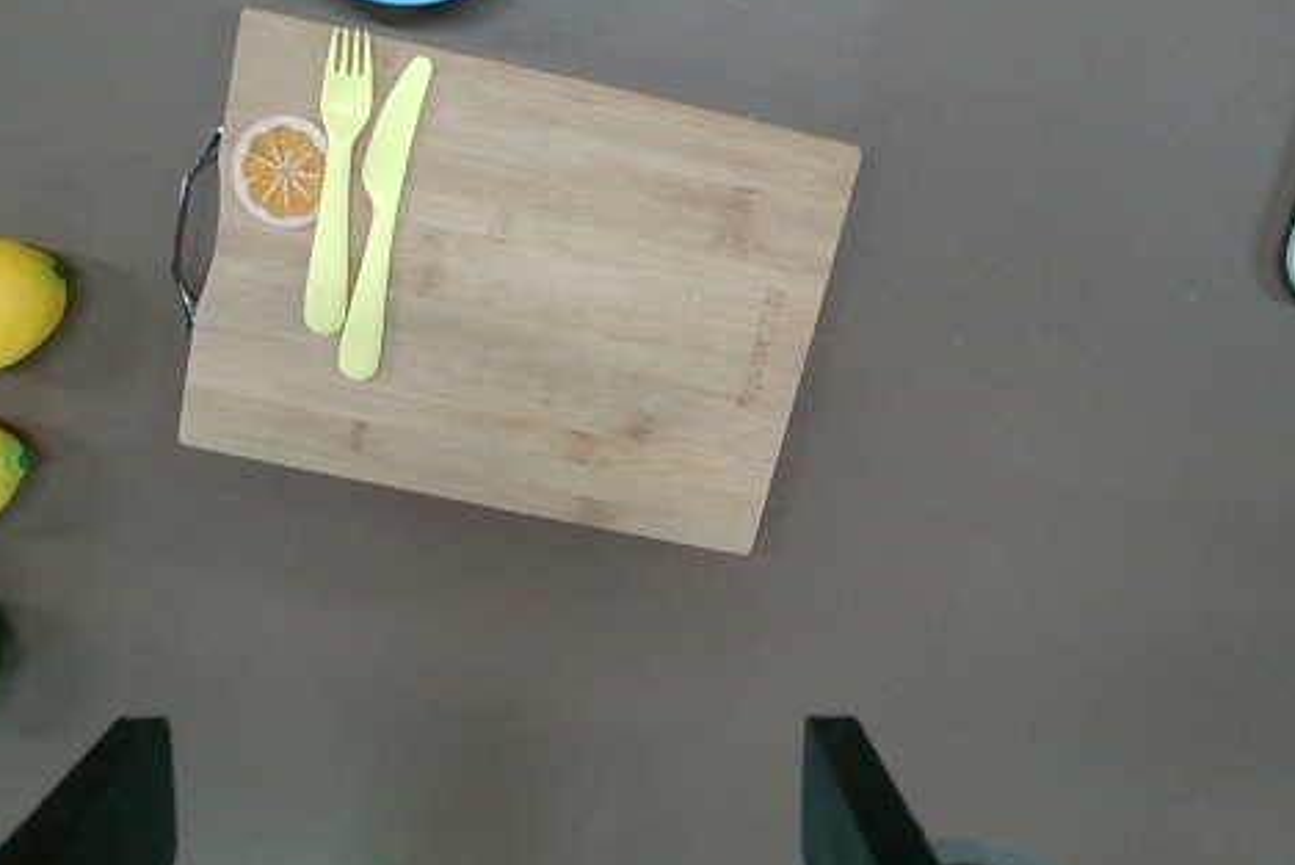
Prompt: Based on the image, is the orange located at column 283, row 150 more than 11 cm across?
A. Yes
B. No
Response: B. No

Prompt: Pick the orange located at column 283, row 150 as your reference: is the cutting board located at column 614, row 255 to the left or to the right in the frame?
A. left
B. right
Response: B. right

